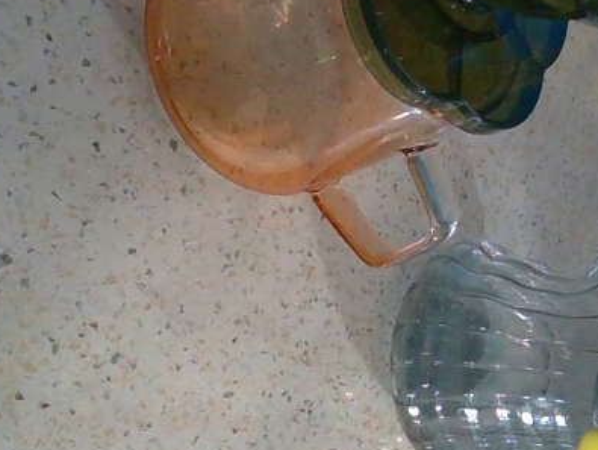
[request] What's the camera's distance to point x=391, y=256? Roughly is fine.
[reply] About 198 millimeters.
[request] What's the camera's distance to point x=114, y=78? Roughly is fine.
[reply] About 191 millimeters.
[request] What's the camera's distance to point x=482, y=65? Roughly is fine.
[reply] About 159 millimeters.
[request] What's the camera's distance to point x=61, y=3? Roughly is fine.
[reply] About 180 millimeters.
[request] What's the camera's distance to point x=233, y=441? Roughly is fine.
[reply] About 216 millimeters.
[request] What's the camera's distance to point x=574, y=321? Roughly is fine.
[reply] About 217 millimeters.
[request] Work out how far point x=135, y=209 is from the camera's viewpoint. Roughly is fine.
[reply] About 194 millimeters.
